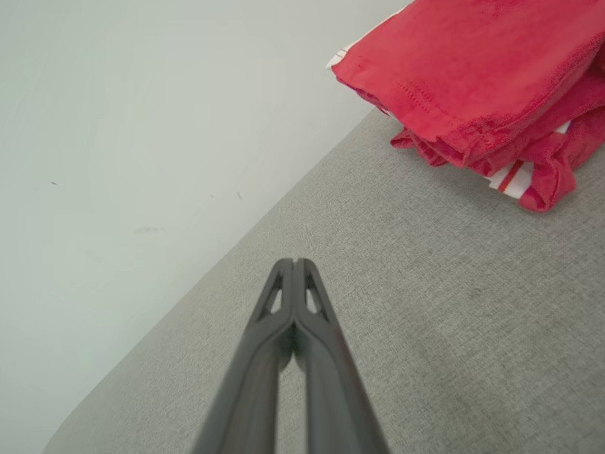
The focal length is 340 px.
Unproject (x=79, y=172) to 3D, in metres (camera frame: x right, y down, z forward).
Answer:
(-0.380, -0.093, 0.577)

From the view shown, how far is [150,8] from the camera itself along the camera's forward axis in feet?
1.660

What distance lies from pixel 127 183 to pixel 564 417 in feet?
2.108

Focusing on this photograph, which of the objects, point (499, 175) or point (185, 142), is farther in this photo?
point (185, 142)

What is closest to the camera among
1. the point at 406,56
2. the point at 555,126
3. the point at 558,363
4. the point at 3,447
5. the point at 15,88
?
the point at 558,363

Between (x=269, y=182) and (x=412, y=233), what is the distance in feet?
1.450

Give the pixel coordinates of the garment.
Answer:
(521, 74)

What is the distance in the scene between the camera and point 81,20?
1.612 feet

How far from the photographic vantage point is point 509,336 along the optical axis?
5.78 inches

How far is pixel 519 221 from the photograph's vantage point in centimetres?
17.5

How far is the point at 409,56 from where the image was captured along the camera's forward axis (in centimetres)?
21.2

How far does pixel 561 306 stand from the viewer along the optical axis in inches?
5.48

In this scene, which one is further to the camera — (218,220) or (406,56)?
(218,220)

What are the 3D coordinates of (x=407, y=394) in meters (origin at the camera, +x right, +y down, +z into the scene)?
(0.051, 0.082, 0.164)

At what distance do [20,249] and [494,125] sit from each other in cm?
76.3

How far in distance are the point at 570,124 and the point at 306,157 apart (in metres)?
0.483

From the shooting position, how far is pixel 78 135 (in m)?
0.554

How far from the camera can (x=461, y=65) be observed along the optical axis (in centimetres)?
19.1
